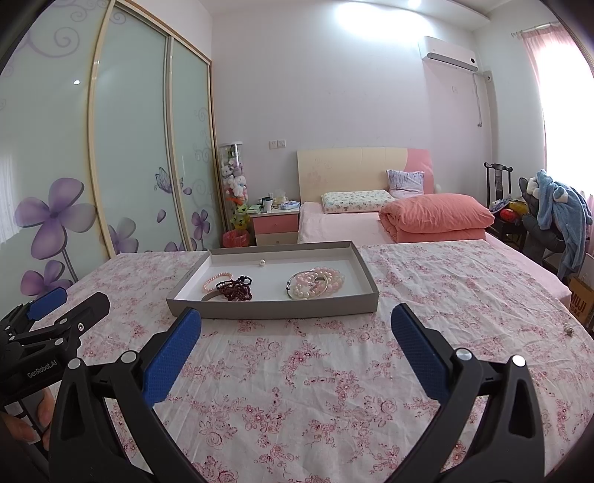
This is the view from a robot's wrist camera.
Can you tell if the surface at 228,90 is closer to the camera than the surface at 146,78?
no

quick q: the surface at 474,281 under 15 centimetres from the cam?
no

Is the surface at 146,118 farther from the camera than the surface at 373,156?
no

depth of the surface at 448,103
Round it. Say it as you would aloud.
one hundred ninety centimetres

